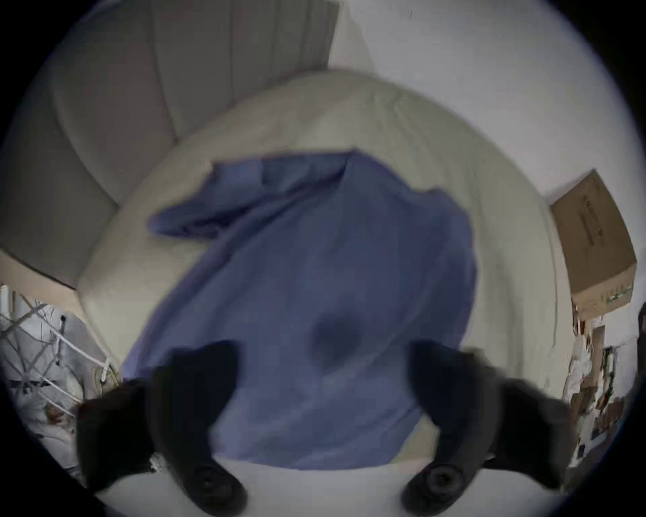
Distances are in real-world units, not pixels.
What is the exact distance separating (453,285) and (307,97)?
1.426 feet

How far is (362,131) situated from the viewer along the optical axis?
0.282 metres

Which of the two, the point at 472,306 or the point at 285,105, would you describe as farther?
the point at 285,105

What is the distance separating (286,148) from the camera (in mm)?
242

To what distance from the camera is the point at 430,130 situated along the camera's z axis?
1.120 feet

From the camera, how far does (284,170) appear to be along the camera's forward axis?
0.230 meters

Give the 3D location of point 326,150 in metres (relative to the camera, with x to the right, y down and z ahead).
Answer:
(0.004, -0.158, 0.249)

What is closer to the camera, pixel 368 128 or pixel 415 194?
pixel 415 194

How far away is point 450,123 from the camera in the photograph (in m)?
0.404

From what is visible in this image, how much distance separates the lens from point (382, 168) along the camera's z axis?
0.239 meters

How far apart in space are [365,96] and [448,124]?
0.268 metres

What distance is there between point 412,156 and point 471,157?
9.23 inches

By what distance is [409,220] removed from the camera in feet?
0.702

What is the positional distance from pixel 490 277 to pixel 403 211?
172 millimetres

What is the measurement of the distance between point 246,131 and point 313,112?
0.129 meters

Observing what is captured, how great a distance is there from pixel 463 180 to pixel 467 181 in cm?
1.3

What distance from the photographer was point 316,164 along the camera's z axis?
0.234m

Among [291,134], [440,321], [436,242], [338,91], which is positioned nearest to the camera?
[440,321]

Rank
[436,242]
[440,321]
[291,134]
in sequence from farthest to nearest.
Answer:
[291,134], [436,242], [440,321]

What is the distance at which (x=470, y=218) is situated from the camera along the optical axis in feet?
0.783

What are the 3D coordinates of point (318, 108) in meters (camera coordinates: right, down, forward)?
(-0.009, -0.294, 0.297)

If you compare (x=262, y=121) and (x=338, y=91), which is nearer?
(x=262, y=121)

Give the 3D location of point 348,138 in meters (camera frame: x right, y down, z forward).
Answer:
(0.041, -0.194, 0.267)
